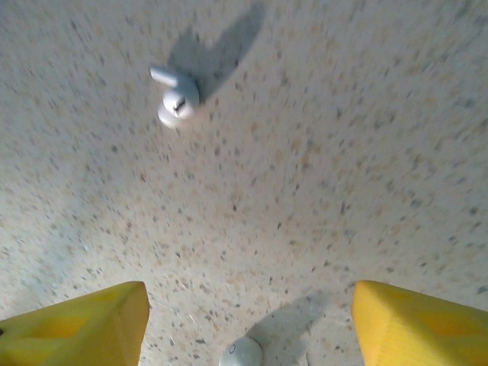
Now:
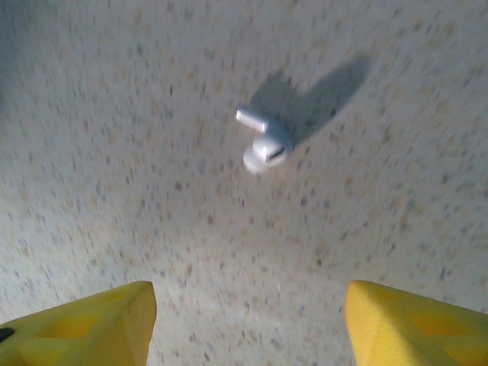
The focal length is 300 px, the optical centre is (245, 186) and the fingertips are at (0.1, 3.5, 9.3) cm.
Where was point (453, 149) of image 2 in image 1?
[344, 84]
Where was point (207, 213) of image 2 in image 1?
[139, 171]
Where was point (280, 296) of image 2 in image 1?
[205, 243]
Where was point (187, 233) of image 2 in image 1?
[125, 192]
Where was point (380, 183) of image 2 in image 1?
[282, 125]
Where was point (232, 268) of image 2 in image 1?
[163, 221]
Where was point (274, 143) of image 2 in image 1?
[177, 96]
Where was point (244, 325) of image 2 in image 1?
[177, 273]
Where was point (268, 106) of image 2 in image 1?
[181, 64]
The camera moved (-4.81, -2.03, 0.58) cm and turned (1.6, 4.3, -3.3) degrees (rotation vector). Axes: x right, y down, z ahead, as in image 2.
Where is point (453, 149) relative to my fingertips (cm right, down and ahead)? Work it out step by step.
In image 1: (344, 84)
Lens distortion: small
With the camera's turn undone = (344, 84) rotated by (-1.6, -4.3, 3.3) degrees = (324, 100)
Parallax in x = 324 - 453 = -129 px
Pixels from centre = 324 - 245 = 79 px
Depth = (focal length · move right - pixels from centre · move ahead) / parallax = (300 · (-4.81) - 79 · 0.58) / (-129) = (-1443 - 45.82) / (-129) = -1488.82 / (-129) = 11.5 cm
Right of the camera ≈ 8.1 cm
Down from the camera ≈ -1.4 cm
From the fingertips = (right, down, depth) - fingertips = (8.1, -1.4, 11.5) - (0.1, 3.5, 9.3) = (8.0, -4.9, 2.2) cm
Between the fingers? no
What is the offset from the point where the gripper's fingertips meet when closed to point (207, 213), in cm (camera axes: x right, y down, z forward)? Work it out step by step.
In image 1: (139, 171)
Lens distortion: small
With the camera's turn undone = (139, 171) rotated by (-1.6, -4.3, 3.3) degrees = (114, 172)
Parallax in x = 114 - 207 = -93 px
Pixels from centre = 114 - 245 = -131 px
Depth = (focal length · move right - pixels from centre · move ahead) / parallax = (300 · (-4.81) - (-131) · 0.58) / (-93) = (-1443 - (-75.98)) / (-93) = -1367.02 / (-93) = 14.7 cm
Right of the camera = (x - centre x) · depth / focal length = (207 - 245) · 14.7 / 300 = -1.9 cm
Down from the camera = (y - centre y) · depth / focal length = (213 - 186) · 14.7 / 300 = 1.3 cm
From the fingertips = (right, down, depth) - fingertips = (-1.9, 1.3, 14.7) - (0.1, 3.5, 9.3) = (-2.0, -2.2, 5.4) cm
Between the fingers? no
